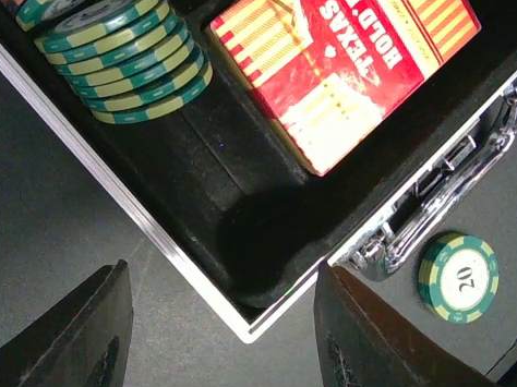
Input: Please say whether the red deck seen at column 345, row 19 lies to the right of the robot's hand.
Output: yes
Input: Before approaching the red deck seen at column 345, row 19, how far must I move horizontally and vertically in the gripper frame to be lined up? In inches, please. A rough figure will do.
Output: It's 2 in right and 2 in up.
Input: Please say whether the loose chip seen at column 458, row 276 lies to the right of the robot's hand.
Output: yes
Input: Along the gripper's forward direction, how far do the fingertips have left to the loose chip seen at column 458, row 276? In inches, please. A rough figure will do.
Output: Roughly 3 in ahead of the tips.
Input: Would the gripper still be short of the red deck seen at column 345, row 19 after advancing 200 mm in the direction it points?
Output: no
